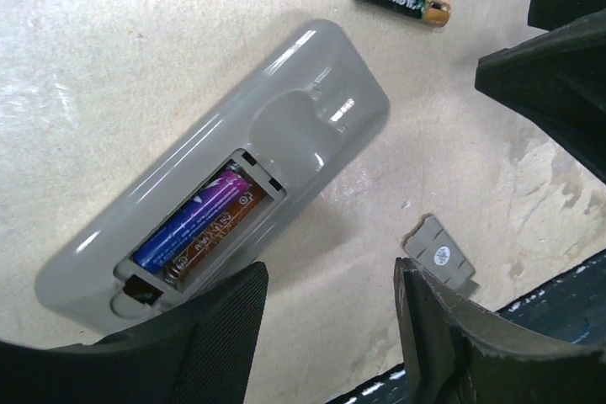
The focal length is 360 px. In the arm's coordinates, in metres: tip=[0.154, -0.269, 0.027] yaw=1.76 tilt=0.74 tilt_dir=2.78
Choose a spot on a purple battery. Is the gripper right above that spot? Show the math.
Purple battery: at (225, 187)
Where the gripper would land: (317, 249)
Gap right in the image ≈ -0.040 m
Gap up in the image ≈ 0.035 m
Image right, in the arm's axes = (cos(yaw), sin(yaw)) = (cos(1.76), sin(1.76)) = (-0.188, 0.982)
Image up, in the arm's axes = (-sin(yaw), cos(yaw)) = (-0.982, -0.188)
Move = gap right × image right + gap up × image up = -0.040 × (-0.188, 0.982) + 0.035 × (-0.982, -0.188) = (-0.027, -0.046) m
New position = tip + move = (0.154, -0.269) + (-0.027, -0.046) = (0.127, -0.315) m
Length of the move = √((-0.027)² + (-0.046)²) = 0.053 m
Lined up (within 0.02 m)? 0.053 ≥ 0.02, so no
